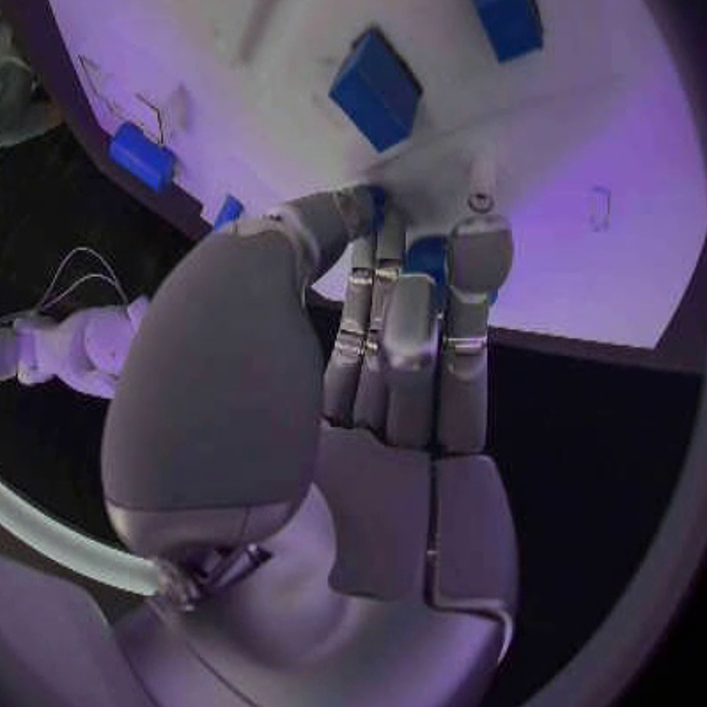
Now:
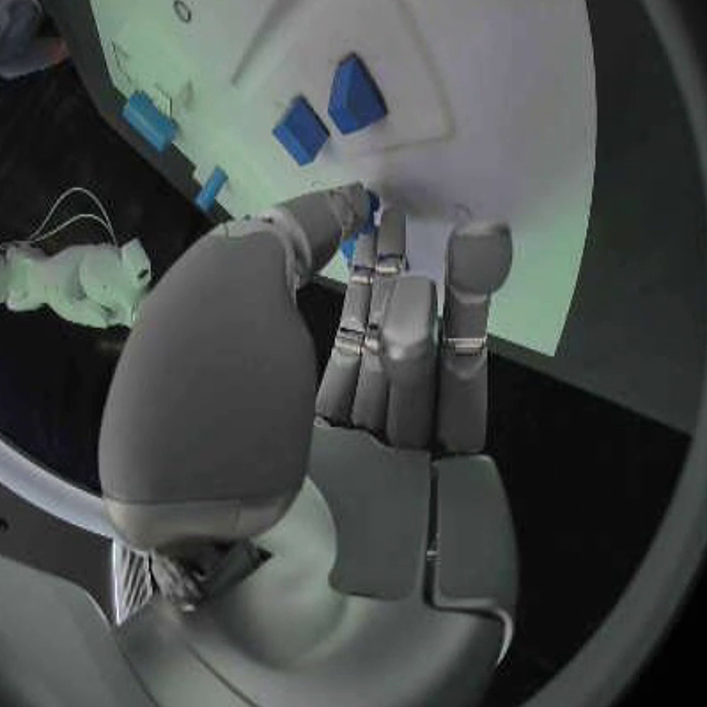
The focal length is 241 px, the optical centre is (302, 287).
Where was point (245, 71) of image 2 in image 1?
[262, 33]
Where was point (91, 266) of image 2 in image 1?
[98, 333]
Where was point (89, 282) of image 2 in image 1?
[97, 351]
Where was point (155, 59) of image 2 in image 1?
[133, 63]
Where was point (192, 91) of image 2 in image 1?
[187, 97]
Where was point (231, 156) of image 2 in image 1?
[245, 178]
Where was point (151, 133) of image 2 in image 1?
[145, 172]
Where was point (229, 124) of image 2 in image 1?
[239, 132]
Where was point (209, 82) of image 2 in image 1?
[208, 73]
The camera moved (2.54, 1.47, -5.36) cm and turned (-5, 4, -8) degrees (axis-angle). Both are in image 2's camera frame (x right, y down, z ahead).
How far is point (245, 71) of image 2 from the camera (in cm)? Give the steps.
Same point in image 1: (262, 33)
Lens distortion: too large to triangulate
Estimated depth ≈ 12.0 cm
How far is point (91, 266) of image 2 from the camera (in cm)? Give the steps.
Same point in image 1: (98, 333)
Lens distortion: too large to triangulate
Estimated depth ≈ 31.3 cm
